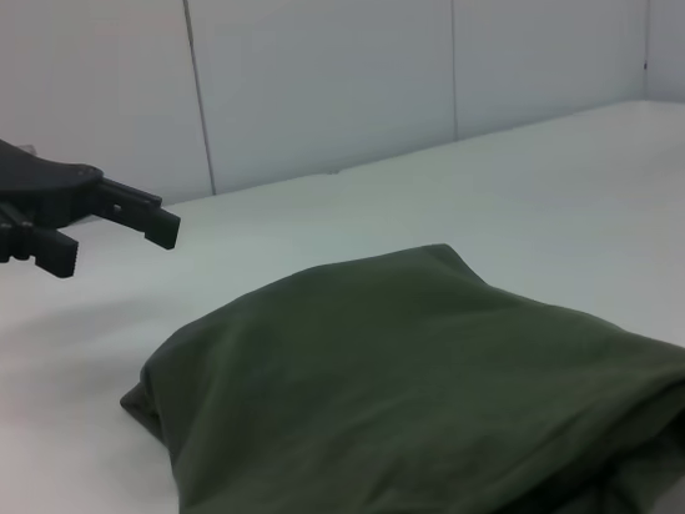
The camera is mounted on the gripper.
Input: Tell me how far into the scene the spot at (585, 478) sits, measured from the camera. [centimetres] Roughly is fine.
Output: 32 cm
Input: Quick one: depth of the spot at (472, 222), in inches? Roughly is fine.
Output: 28 in
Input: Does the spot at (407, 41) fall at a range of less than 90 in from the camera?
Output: yep
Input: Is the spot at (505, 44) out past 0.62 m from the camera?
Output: yep
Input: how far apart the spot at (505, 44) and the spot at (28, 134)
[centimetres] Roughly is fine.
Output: 68 cm
